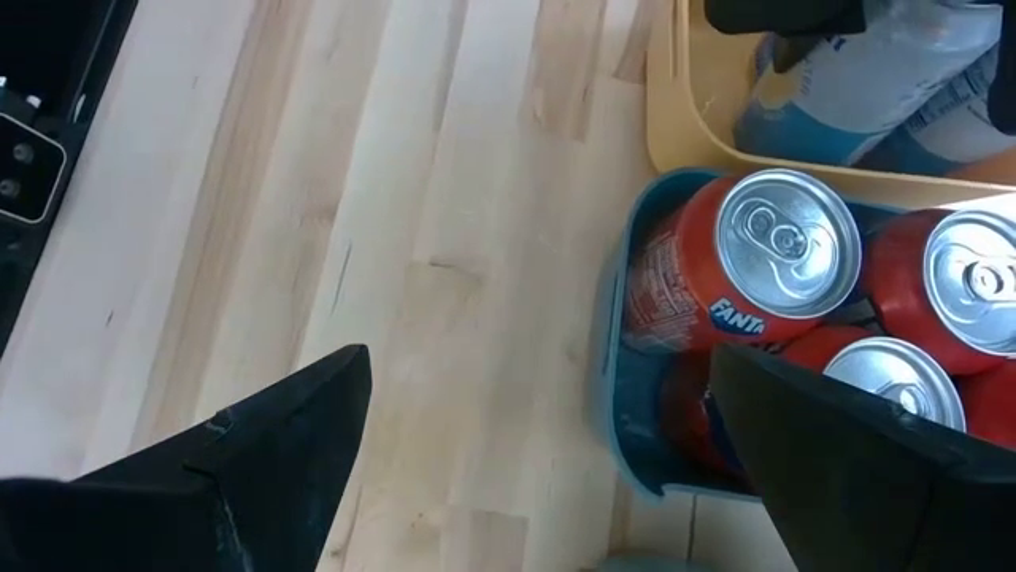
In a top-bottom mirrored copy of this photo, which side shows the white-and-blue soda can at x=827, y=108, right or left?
Right

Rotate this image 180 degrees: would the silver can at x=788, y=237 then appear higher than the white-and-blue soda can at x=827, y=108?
Yes

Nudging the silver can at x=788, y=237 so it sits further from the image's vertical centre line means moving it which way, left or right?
Right

